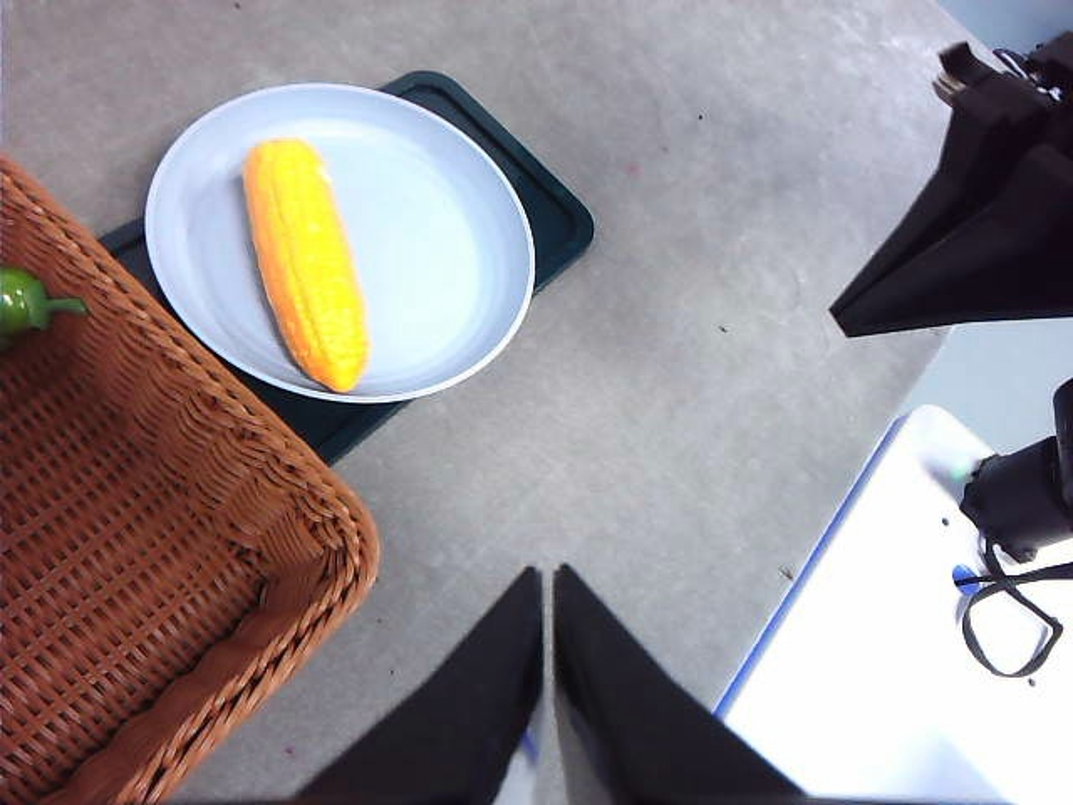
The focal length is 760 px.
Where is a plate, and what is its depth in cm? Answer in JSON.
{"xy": [433, 217], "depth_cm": 47.2}
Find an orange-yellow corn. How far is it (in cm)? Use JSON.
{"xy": [299, 235], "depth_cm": 38.9}
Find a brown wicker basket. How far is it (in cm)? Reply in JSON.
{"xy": [185, 554], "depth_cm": 34.0}
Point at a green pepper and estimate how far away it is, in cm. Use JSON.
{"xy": [27, 309], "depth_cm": 32.5}
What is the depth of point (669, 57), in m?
0.620
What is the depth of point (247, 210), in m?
0.413
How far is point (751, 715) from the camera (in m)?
0.407
